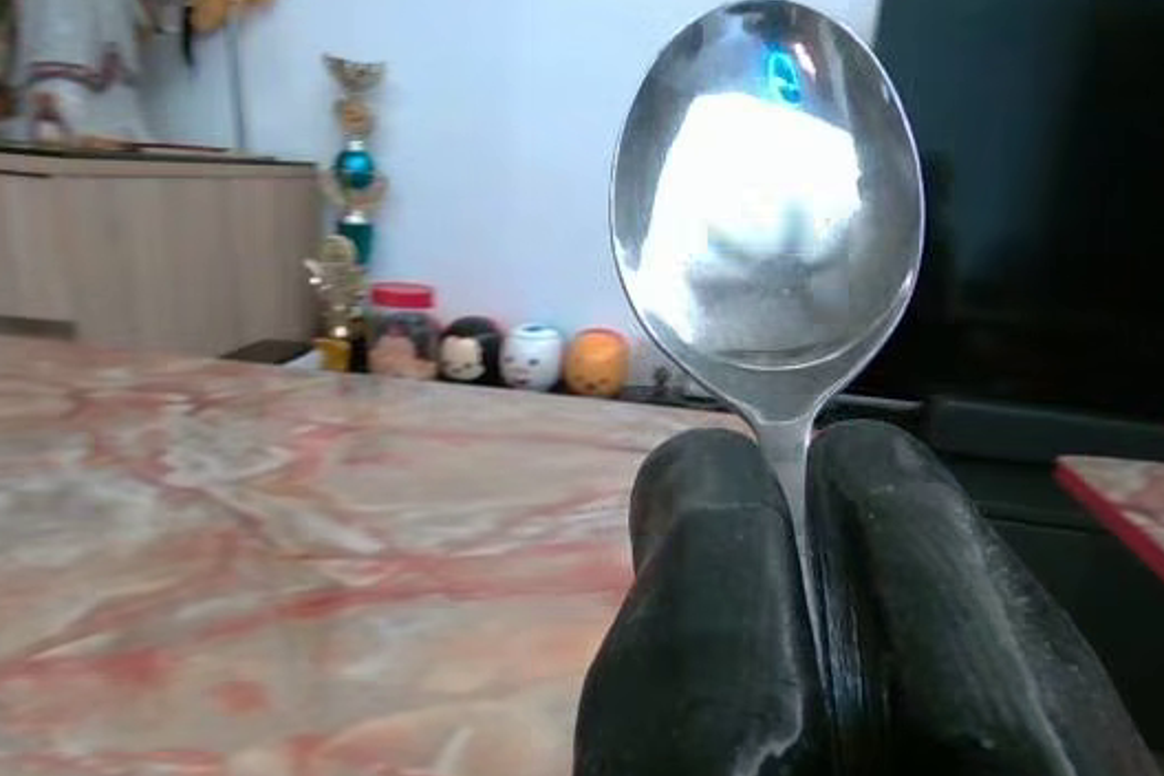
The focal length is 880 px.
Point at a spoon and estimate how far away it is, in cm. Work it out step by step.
Pixel: (768, 175)
Opposite edges: (611, 232), (893, 327)
Size in pixels = √((893 - 611)² + (327 - 232)²) = 298 px
Actual size ≈ 3.8 cm
Distance from the camera = focal length × actual size / size in pixels = 880 × 3.8 / 298 = 11.2 cm
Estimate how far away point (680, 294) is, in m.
0.112
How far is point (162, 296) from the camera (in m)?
1.096
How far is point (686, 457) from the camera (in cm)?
8.8
